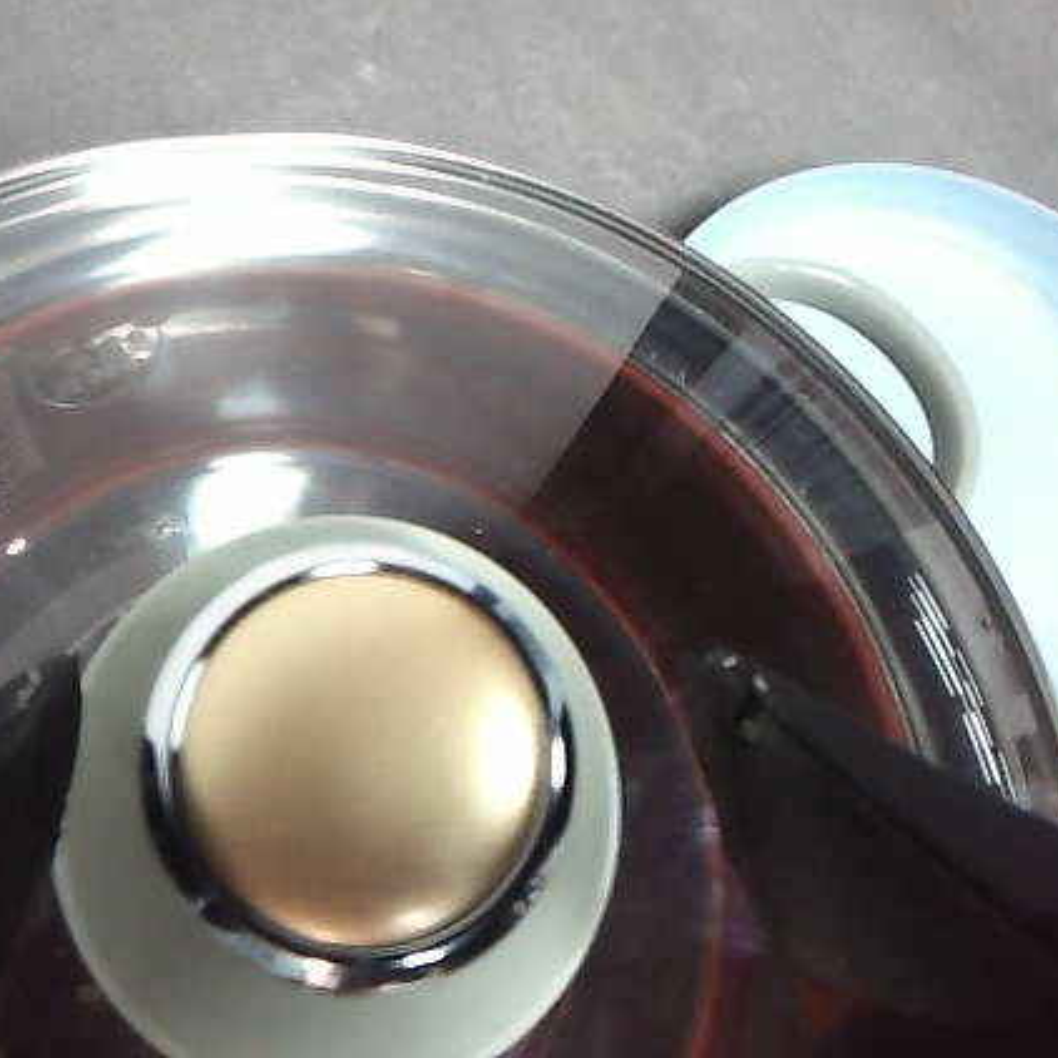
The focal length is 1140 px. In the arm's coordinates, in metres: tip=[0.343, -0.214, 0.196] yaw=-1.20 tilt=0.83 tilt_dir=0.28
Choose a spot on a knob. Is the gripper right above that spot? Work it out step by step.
Knob: at (364, 765)
Going straight down, the gripper lands at: (389, 688)
Error right in the picture ≈ -0.003 m
Error up in the picture ≈ -0.012 m
Picture right, in the arm's axes = (cos(yaw), sin(yaw)) = (cos(-1.20), sin(-1.20)) = (0.362, -0.932)
Picture up, in the arm's axes = (-sin(yaw), cos(yaw)) = (0.932, 0.362)
Move = error right × picture right + error up × picture up = -0.003 × (0.362, -0.932) + (-0.012) × (0.932, 0.362) = (-0.012, -0.002) m
New position = tip + move = (0.343, -0.214) + (-0.012, -0.002) = (0.331, -0.216) m
Distance to move = √((-0.012)² + (-0.002)²) = 0.012 m
Lined up (within 0.02 m)? 0.012 < 0.02, so yes
